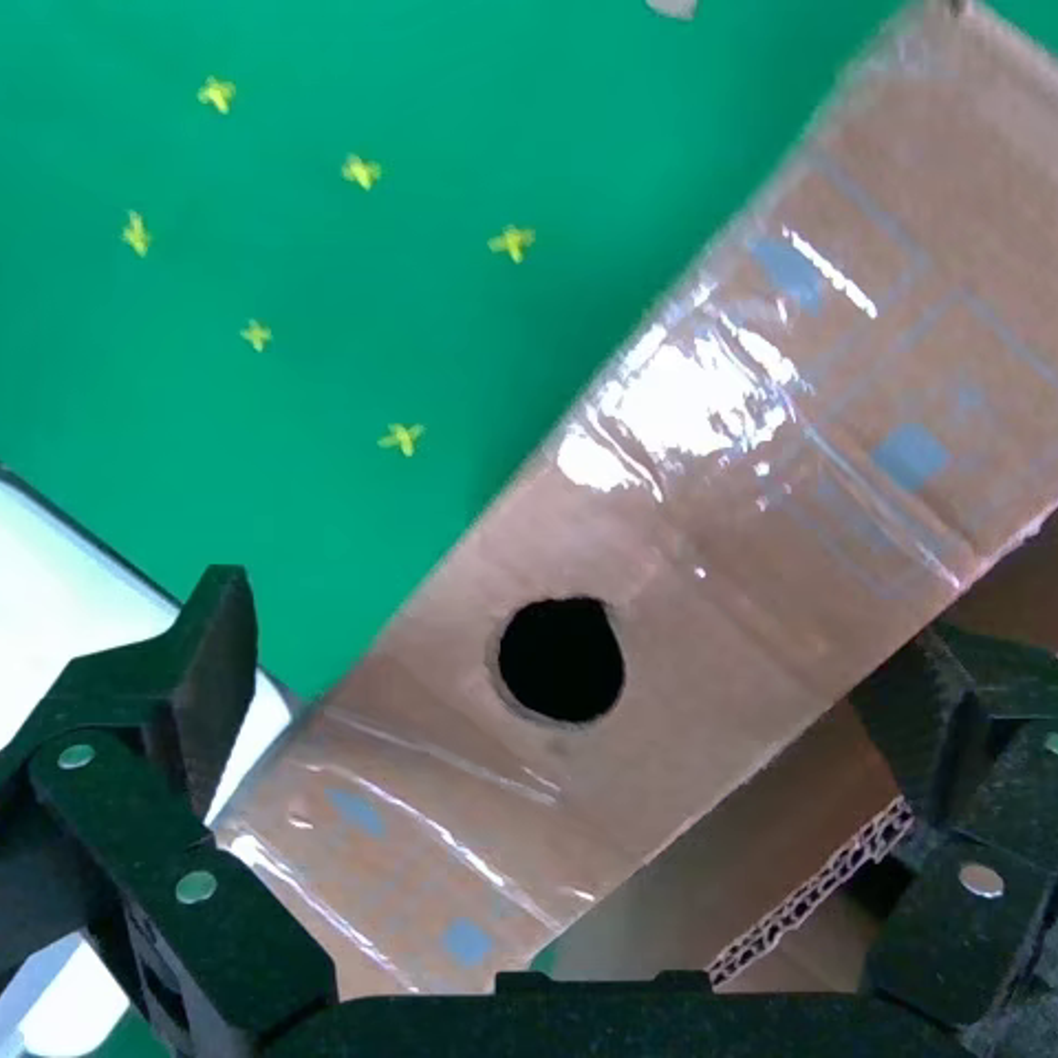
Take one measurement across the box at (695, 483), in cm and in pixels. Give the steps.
Actual size ≈ 4.9 cm
Endpoints: (599, 373), (863, 675)
Size in the image = √((863 − 599)² + (675 − 373)²) = 401 px
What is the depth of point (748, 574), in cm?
11.7
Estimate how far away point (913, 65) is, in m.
0.10
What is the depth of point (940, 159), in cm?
9.8
